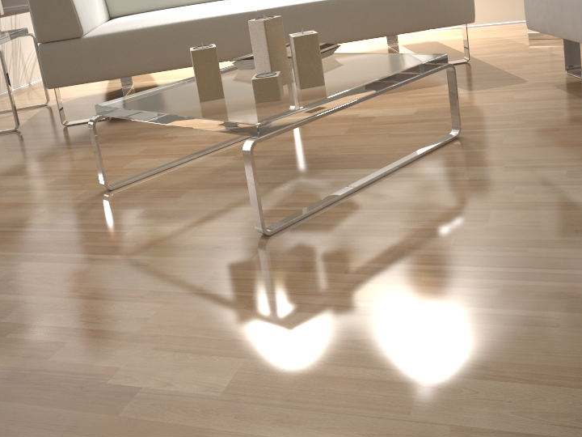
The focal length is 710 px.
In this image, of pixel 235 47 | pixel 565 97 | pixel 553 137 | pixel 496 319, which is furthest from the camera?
pixel 235 47

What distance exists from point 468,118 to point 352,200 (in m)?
0.70

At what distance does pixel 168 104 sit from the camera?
1.83 metres

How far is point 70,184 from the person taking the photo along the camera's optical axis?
85.5 inches

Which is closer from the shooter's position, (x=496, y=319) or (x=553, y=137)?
(x=496, y=319)

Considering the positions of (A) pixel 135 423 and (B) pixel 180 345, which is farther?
(B) pixel 180 345

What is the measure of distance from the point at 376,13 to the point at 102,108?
1.30 metres

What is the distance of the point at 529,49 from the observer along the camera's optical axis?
309cm

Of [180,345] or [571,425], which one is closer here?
[571,425]

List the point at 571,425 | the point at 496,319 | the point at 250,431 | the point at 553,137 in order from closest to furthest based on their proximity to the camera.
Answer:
the point at 571,425
the point at 250,431
the point at 496,319
the point at 553,137

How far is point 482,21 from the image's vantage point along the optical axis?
3901 mm

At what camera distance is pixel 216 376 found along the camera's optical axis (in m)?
1.12

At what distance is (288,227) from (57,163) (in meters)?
1.15

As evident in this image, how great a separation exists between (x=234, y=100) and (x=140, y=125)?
1.13m

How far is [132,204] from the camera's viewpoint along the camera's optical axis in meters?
1.91

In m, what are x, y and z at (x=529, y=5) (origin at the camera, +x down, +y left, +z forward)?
(-0.74, -0.84, 2.42)

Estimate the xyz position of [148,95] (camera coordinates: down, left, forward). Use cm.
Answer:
(-35, 41, 201)

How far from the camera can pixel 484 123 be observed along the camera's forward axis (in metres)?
2.14

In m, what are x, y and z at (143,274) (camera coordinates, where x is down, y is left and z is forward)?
(0.11, 0.30, 1.49)

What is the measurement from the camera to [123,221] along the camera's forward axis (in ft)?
5.91

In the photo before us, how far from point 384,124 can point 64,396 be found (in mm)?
1445

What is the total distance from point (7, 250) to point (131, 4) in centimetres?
187

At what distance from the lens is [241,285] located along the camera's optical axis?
139 centimetres
